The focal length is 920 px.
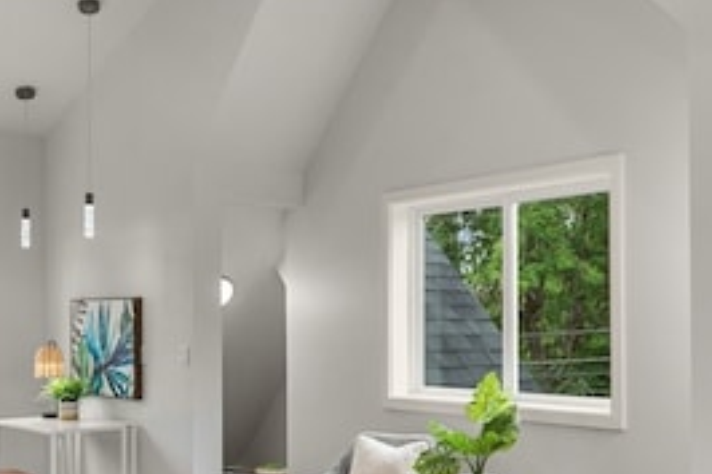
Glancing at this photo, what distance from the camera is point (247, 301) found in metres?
7.21

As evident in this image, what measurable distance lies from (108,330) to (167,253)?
0.86 meters

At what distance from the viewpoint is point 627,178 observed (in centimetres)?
410

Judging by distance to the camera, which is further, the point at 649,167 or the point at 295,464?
the point at 295,464

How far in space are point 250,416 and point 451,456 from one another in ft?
12.7

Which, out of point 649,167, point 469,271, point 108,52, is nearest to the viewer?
point 649,167

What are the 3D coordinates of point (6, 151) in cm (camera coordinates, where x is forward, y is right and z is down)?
(709, -252, -60)

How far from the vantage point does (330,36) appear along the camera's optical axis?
17.5ft

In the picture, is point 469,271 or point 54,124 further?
point 54,124

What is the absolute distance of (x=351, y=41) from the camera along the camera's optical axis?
543 centimetres

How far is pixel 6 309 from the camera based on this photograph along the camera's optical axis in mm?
6975

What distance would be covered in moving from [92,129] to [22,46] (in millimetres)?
712

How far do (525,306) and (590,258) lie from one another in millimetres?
519

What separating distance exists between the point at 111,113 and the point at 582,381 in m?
3.64

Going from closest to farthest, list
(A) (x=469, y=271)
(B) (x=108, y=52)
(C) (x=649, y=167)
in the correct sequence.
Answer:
(C) (x=649, y=167), (A) (x=469, y=271), (B) (x=108, y=52)

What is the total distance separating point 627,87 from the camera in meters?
4.12

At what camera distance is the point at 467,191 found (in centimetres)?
489

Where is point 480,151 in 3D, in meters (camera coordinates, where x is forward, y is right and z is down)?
(4.81, 0.66, -0.44)

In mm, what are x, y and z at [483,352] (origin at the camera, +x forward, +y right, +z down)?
(4990, 706, 637)

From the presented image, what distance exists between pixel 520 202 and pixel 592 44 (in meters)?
0.91

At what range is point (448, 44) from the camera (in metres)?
5.02

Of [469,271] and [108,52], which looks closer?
[469,271]

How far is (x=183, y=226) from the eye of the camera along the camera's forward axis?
5.60 m
